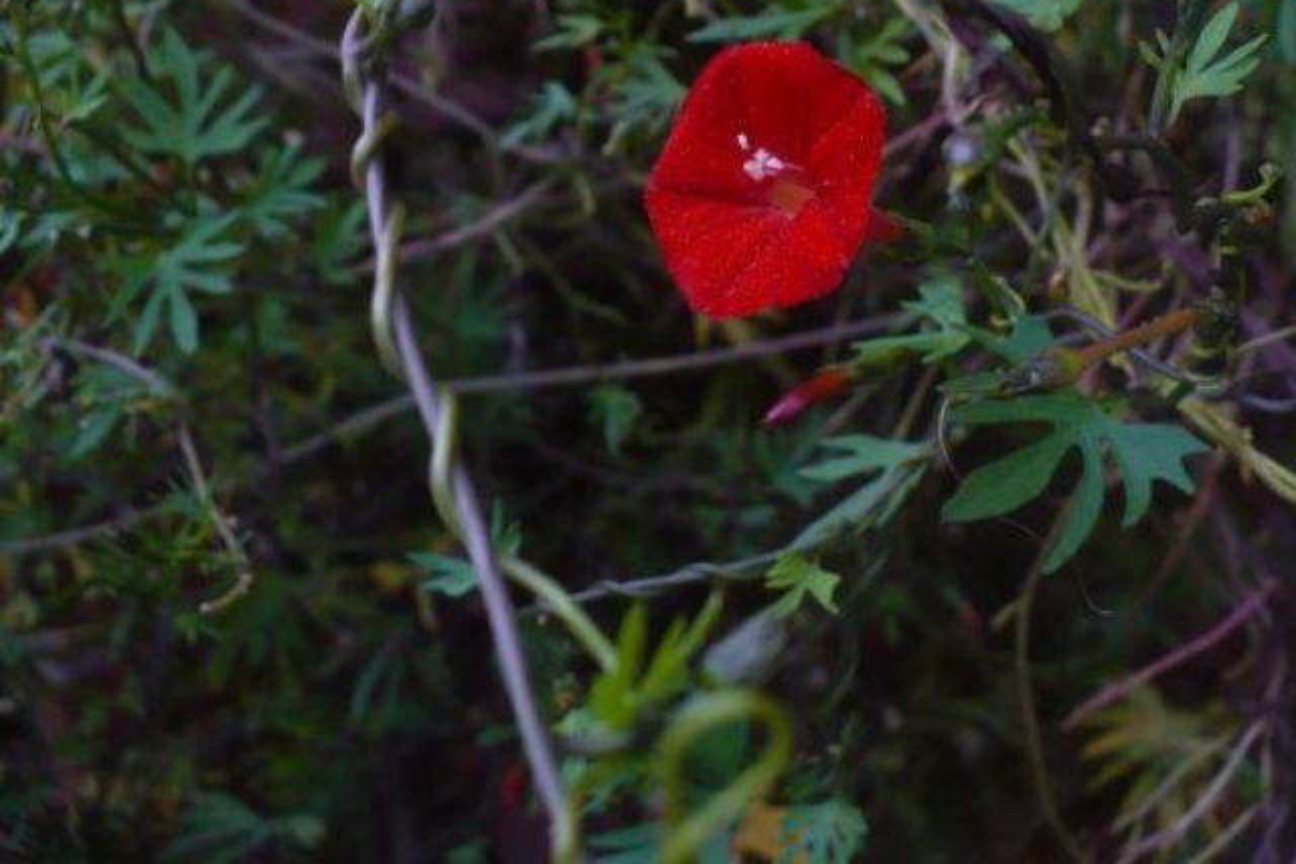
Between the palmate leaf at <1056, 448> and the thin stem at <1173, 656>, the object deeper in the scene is the thin stem.
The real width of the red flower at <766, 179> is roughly 3.8 cm.
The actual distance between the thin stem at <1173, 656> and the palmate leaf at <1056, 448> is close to 9.4 cm.
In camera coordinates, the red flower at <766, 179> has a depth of 36.3 cm.
